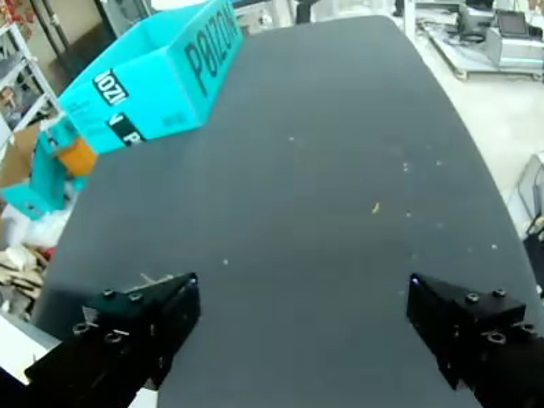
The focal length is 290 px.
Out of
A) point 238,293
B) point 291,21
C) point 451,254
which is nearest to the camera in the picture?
point 451,254

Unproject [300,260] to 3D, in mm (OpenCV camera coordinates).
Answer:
(28, 58, 292)

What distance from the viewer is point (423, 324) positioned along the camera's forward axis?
86mm

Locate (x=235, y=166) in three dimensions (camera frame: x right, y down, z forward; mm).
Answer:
(-51, -51, 399)

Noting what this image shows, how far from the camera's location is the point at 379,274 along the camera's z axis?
0.847ft

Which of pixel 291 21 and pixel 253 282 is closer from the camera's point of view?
pixel 253 282

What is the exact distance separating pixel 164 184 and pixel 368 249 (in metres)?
0.306

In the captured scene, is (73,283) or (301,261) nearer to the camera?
(301,261)

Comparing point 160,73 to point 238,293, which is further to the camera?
point 160,73

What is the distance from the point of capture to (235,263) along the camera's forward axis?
0.310 meters

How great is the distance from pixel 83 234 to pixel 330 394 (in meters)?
0.433

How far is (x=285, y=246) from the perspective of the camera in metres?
0.306

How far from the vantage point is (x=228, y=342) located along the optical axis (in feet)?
0.851

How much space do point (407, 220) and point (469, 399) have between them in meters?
0.195

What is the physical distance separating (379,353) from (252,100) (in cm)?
43.6

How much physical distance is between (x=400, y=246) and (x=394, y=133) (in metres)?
0.167

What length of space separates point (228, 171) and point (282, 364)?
260 millimetres

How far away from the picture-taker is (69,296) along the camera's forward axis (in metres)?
0.346

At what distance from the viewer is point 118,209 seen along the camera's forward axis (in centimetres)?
41.9

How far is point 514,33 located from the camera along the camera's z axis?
3.625ft

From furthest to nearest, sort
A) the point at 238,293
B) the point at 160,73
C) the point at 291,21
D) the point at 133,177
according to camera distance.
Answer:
the point at 291,21
the point at 133,177
the point at 160,73
the point at 238,293

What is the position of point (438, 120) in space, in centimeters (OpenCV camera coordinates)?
(23.4, -11.5, 34.8)

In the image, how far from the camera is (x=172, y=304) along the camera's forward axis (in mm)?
88
